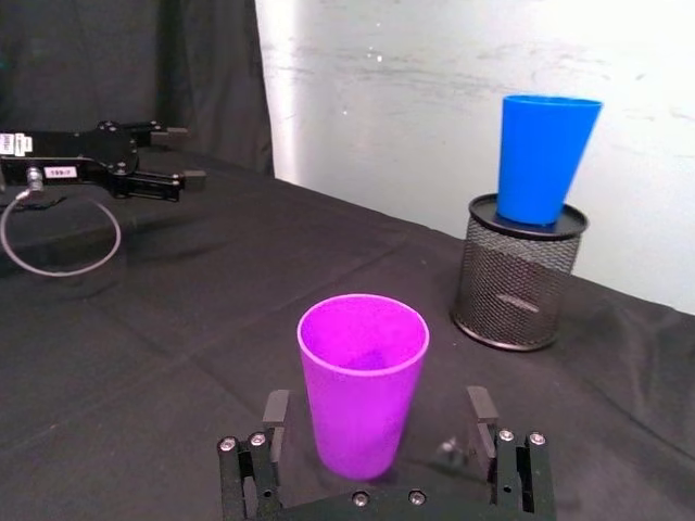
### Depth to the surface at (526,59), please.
67.0 cm

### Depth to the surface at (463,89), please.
75.4 cm

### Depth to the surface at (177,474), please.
22.0 cm

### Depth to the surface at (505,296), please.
31.1 cm

